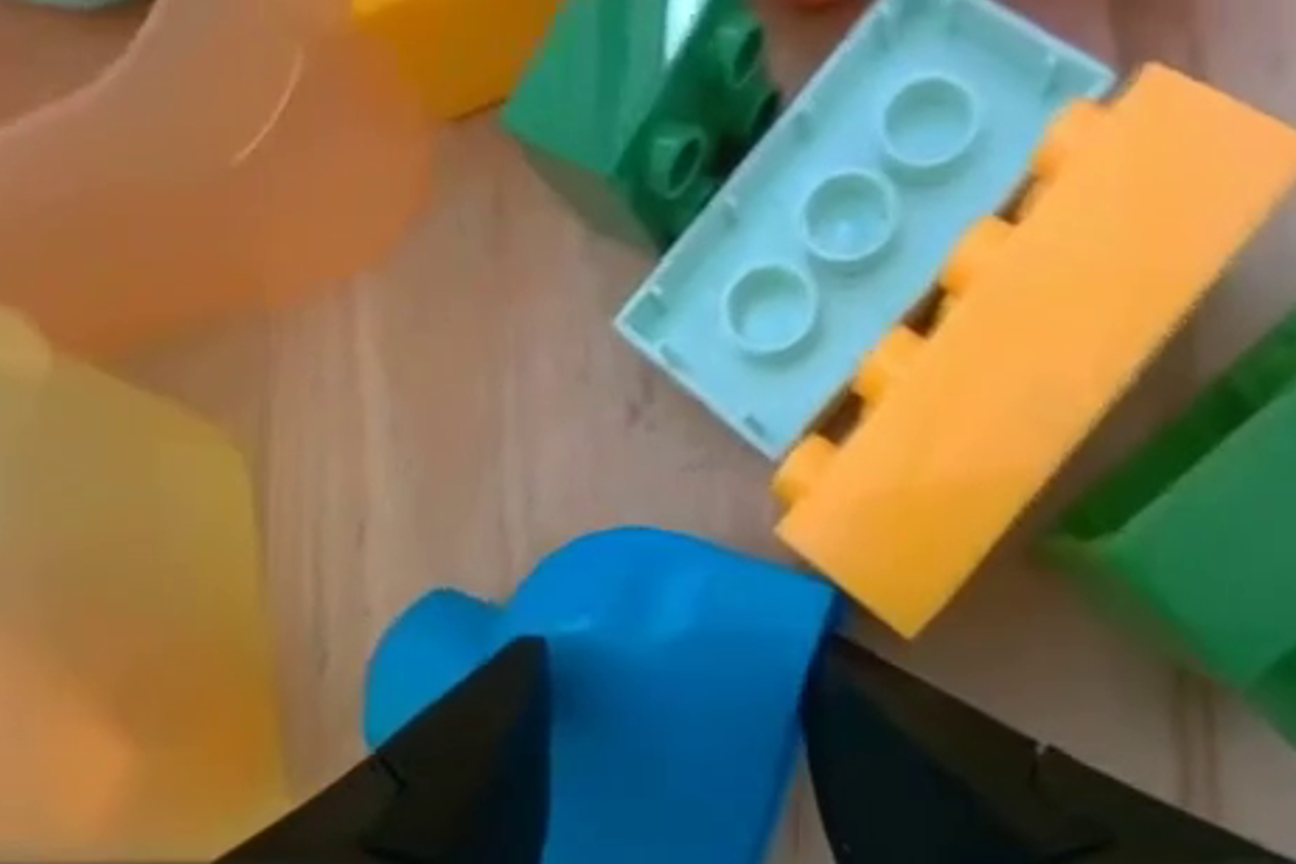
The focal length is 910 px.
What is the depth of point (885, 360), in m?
0.100
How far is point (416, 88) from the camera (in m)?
0.153
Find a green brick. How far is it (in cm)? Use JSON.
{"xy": [643, 105], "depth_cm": 11.6}
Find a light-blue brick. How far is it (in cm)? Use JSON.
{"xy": [893, 158], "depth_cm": 11.5}
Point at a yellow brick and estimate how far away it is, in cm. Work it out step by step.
Pixel: (1168, 169)
Endpoints: (828, 577), (1225, 97)
Size in the image = √((1225 − 828)² + (577 − 97)²) = 623 px
Real size ≈ 6.3 cm
Depth = focal length × real size / size in the image = 910 × 6.3 / 623 = 9.2 cm
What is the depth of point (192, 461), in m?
0.147
